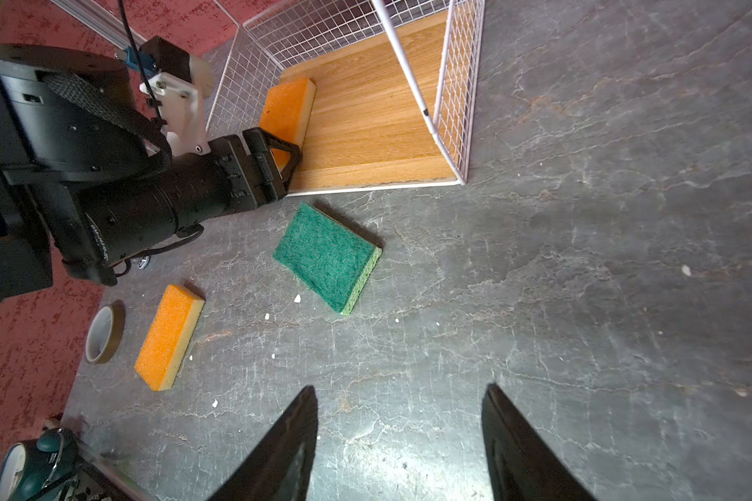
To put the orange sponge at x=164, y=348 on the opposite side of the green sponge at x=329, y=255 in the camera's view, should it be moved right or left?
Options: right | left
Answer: right
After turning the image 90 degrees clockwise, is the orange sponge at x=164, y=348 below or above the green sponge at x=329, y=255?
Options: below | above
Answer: above
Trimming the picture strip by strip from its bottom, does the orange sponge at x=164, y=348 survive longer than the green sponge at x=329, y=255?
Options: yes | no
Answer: no
